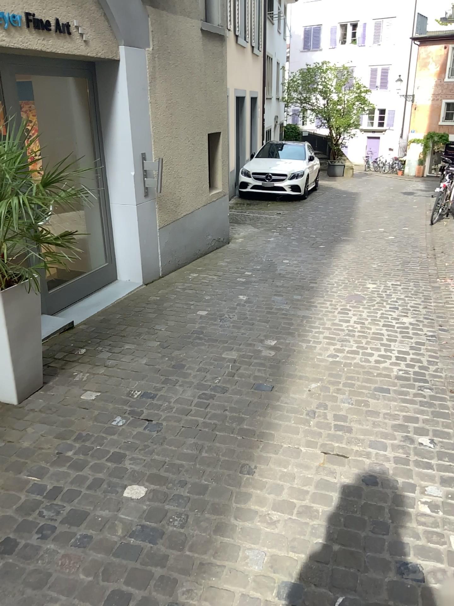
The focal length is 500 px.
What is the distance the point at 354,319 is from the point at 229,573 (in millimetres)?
2820

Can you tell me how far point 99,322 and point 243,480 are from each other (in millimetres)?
2279

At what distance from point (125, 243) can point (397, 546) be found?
3.70m

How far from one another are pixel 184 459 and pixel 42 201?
1.48m

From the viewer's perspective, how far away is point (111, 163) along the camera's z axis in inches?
182

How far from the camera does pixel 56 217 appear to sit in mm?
3520

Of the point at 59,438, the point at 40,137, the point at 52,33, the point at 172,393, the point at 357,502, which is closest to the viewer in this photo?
the point at 357,502

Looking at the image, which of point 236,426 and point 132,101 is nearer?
point 236,426

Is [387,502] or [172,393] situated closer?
[387,502]

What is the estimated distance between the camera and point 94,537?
1956mm

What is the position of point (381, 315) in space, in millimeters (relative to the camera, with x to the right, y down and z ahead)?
(1353, 162, 4402)

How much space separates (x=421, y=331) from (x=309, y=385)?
1388 mm

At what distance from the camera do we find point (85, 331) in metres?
3.99

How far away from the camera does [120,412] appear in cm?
284

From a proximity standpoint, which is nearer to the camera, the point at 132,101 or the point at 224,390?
the point at 224,390

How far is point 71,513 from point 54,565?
0.26 m

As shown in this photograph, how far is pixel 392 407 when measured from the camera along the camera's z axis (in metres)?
2.92

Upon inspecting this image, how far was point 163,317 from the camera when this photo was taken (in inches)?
168

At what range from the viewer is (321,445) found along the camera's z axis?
2.56m

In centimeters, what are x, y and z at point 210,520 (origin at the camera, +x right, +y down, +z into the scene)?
(-6, 91, 205)

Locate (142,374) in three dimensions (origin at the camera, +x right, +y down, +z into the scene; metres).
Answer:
(-0.55, 0.51, 3.28)

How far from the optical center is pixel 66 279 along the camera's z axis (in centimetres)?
441

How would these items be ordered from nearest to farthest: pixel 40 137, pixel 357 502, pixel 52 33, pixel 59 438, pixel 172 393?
1. pixel 357 502
2. pixel 59 438
3. pixel 172 393
4. pixel 52 33
5. pixel 40 137
